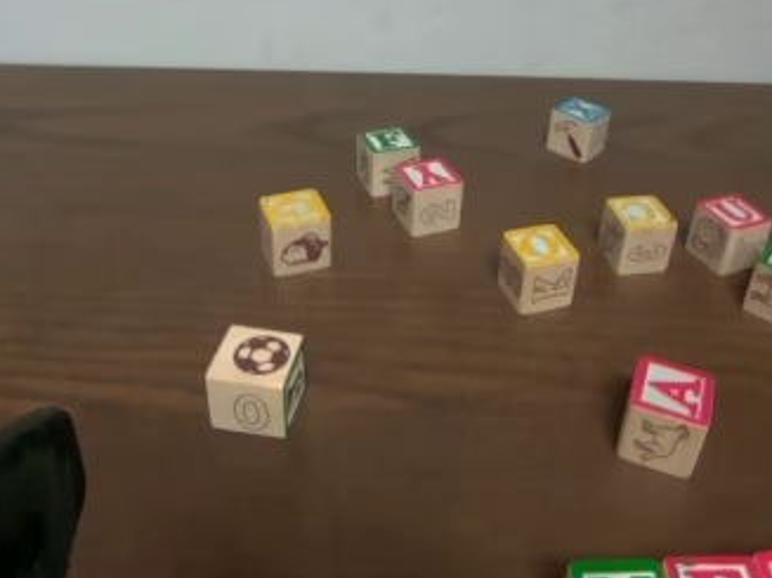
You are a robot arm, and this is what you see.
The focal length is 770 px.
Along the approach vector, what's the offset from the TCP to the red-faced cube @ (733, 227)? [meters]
0.278 meters
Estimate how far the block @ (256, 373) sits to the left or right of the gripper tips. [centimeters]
left 7.2 centimeters
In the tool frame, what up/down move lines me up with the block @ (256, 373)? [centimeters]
down 11.9 centimeters
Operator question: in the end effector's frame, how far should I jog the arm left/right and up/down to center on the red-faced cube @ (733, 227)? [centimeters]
right 14.9 centimeters, down 12.5 centimeters
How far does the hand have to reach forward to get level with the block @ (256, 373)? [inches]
6.2 inches
